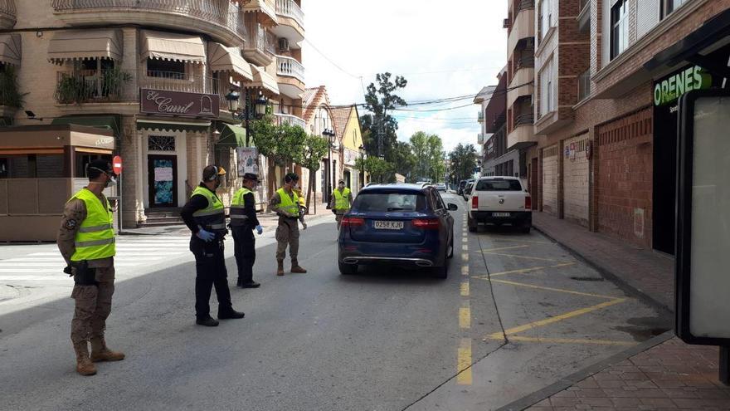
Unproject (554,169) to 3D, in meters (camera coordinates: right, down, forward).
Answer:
(8.68, -1.63, 26.73)

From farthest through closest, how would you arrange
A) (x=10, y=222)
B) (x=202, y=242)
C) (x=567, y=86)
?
(x=567, y=86), (x=10, y=222), (x=202, y=242)

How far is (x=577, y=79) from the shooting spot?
21.2m

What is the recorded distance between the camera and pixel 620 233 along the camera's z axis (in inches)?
615

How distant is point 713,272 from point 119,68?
877 inches

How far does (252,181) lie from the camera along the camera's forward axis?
9000mm

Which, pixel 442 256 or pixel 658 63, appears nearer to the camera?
pixel 658 63

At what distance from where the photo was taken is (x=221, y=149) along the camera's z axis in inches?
1021

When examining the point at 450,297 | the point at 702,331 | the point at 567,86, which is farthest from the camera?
the point at 567,86

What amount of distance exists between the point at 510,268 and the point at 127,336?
7241mm

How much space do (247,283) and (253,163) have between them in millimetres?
13109

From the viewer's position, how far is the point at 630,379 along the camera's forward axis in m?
4.66

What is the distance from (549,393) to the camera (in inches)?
173

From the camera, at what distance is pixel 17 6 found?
22875mm

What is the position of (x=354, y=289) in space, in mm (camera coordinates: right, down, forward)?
(-157, 1271, 8859)

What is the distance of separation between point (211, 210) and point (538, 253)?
9055mm

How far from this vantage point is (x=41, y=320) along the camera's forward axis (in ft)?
23.7

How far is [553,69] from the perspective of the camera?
22844 millimetres

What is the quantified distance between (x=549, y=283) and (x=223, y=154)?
1962 cm

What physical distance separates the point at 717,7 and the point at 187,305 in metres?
9.08

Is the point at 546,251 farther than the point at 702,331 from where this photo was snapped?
Yes

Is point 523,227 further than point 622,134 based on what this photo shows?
Yes

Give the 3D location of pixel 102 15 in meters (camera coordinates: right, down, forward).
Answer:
(-9.77, -7.07, 21.73)
